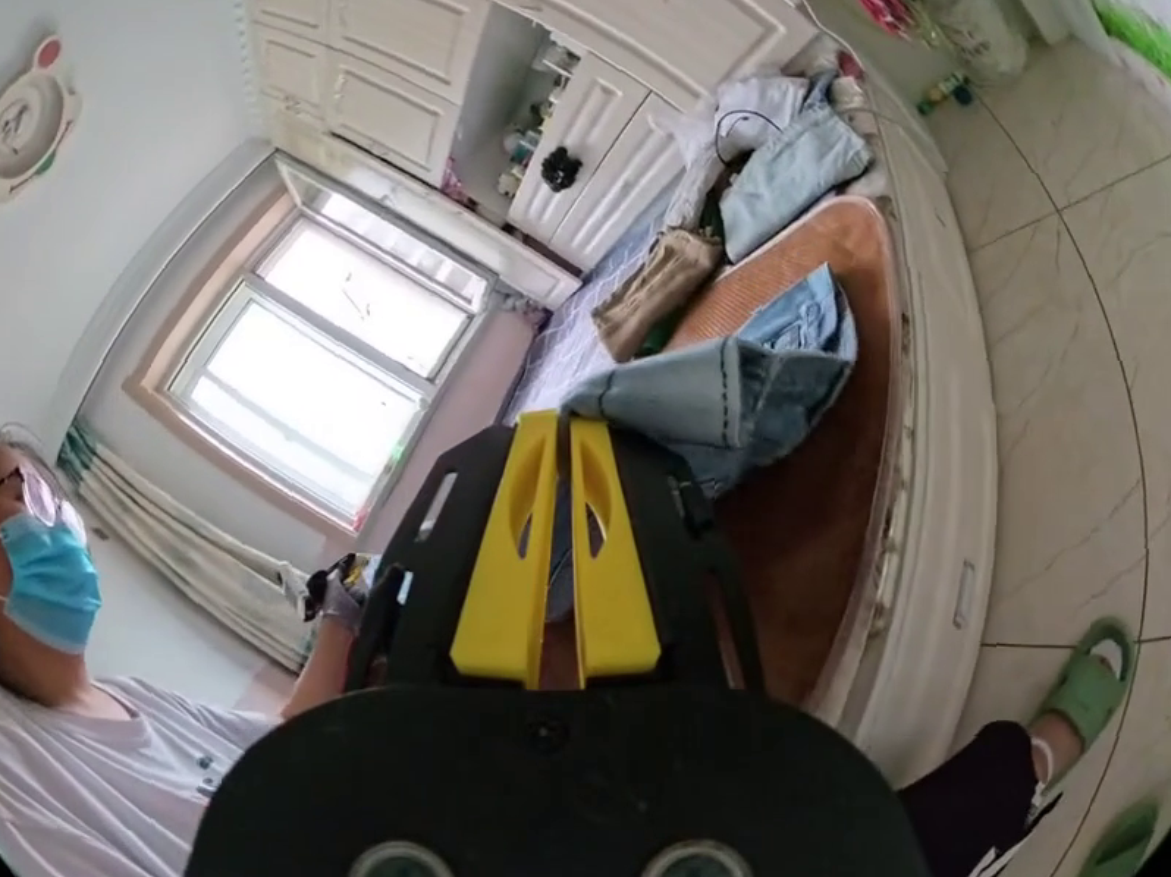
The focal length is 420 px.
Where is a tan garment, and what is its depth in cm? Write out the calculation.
Location: (678, 263)
Edges: (604, 345), (702, 236)
Apparent size = √((702 − 604)² + (345 − 236)²) = 147 px
Physical size ≈ 35.7 cm
Distance = focal length × physical size / apparent size = 420 × 35.7 / 147 = 102.0 cm
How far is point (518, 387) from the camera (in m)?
2.667
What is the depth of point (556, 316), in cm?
254.5
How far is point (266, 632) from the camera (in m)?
1.637
